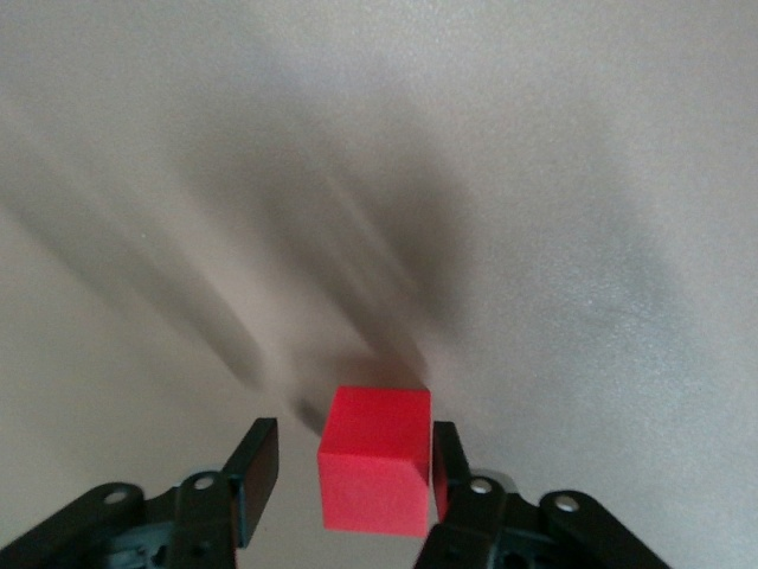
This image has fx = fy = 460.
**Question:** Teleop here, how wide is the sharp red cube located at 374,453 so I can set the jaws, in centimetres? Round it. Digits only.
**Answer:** 3

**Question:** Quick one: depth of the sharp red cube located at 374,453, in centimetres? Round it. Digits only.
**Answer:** 13

